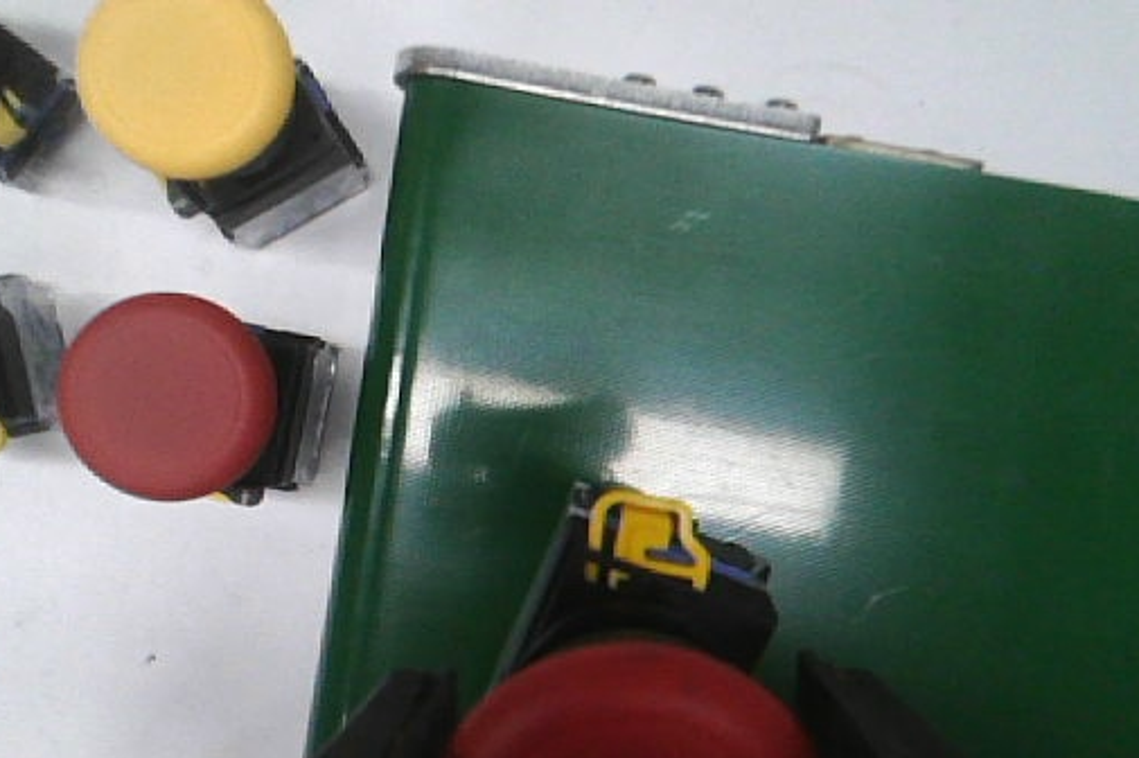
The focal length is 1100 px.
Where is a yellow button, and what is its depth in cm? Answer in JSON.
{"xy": [186, 80], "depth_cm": 19.8}
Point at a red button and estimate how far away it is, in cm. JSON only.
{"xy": [165, 382], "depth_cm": 20.0}
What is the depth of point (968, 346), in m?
0.214
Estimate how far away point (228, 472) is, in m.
0.203
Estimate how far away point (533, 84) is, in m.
0.206
